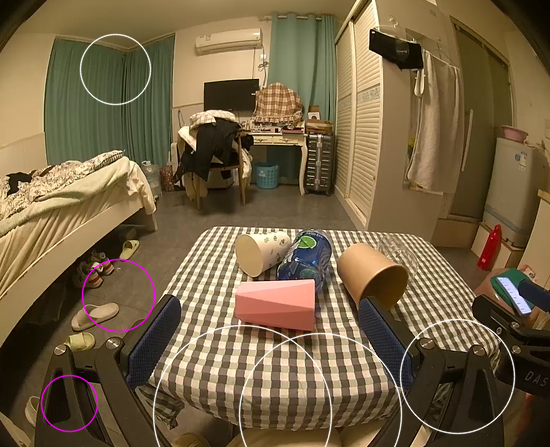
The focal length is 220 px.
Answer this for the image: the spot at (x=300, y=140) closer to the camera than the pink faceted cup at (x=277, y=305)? No
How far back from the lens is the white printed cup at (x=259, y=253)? ~33 centimeters
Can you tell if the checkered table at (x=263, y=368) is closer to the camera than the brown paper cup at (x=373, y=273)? Yes
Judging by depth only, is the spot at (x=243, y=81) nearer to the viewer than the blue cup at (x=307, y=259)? No
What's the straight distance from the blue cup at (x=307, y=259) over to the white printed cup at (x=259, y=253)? ~7 centimeters
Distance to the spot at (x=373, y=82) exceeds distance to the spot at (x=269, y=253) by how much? ~95 centimeters
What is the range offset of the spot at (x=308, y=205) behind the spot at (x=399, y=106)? ~115 centimeters
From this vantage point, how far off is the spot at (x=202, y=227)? ~170 centimeters
